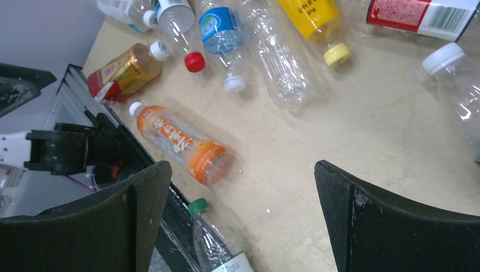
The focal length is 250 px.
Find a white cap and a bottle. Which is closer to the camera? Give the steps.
White cap: pixel (449, 53), depth ≈ 23.5 cm
Bottle: pixel (221, 254), depth ≈ 34.3 cm
Depths: 23.5 < 34.3
Closer: white cap
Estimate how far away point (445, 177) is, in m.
0.267
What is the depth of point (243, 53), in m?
0.373
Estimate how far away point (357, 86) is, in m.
0.313
